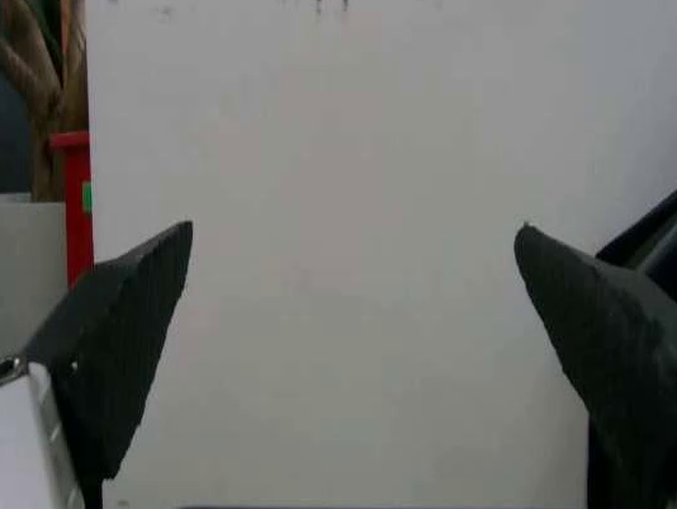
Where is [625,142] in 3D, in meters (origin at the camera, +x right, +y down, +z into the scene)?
(0.301, -0.088, 0.442)

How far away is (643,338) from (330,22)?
443 millimetres

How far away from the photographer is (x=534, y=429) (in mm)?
478

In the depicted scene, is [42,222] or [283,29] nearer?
[283,29]

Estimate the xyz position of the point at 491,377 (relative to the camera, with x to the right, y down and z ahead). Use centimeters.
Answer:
(17.3, 10.4, 47.9)

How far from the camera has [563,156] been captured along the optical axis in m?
0.450

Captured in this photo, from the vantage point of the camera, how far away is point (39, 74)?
33.87 inches

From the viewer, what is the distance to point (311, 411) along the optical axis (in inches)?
20.04

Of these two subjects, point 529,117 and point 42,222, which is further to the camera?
point 42,222

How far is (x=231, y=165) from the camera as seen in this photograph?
494 millimetres

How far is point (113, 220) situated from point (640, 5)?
24.70 inches

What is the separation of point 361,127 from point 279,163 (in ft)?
0.335

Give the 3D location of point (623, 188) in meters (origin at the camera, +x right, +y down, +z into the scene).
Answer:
(0.300, -0.053, 0.446)

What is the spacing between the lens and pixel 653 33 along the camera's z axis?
0.430 meters

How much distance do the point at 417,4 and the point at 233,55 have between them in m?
0.217

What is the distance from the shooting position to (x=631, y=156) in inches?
17.41

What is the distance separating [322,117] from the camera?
1.563 feet

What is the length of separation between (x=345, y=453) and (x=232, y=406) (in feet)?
0.486

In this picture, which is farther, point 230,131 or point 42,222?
point 42,222

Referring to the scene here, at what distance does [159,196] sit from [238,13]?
0.641 ft

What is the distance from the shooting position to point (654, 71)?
17.04 inches
